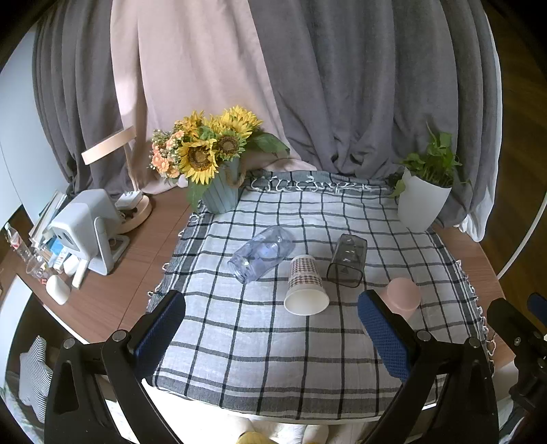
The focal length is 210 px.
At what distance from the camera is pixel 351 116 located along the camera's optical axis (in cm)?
48.5

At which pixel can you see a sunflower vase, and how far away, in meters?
(218, 191), 0.505 meters

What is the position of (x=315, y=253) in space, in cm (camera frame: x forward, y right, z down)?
(44.4, 9.4, 4.7)

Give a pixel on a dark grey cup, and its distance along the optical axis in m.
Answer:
(346, 261), 0.351 m

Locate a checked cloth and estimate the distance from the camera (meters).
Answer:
(259, 348), 0.296 meters

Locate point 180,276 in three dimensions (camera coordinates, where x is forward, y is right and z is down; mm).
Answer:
(406, -191, 95)

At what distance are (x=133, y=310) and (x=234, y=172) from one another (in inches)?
15.52

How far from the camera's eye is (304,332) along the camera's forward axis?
0.313 m

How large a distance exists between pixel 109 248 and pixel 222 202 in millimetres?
324

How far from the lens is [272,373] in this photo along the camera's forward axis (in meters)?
0.263

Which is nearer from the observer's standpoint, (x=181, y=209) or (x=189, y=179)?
(x=189, y=179)

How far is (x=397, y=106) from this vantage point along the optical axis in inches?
17.80

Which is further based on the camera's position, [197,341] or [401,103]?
[401,103]

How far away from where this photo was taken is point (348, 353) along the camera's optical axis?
0.906 ft

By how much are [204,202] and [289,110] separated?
363 mm

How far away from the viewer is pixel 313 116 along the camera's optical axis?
19.18 inches

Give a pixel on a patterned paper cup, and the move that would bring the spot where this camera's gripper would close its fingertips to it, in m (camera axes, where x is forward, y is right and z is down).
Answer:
(306, 285), offset (0.177, 0.053, 0.048)

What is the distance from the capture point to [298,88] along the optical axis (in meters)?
0.437

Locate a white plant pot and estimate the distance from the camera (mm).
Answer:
(422, 203), 410 mm

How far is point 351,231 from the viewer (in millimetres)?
486

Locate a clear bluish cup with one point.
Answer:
(261,253)

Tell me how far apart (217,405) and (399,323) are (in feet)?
0.975

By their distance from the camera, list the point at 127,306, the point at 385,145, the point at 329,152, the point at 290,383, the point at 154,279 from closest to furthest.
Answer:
the point at 290,383, the point at 127,306, the point at 154,279, the point at 385,145, the point at 329,152
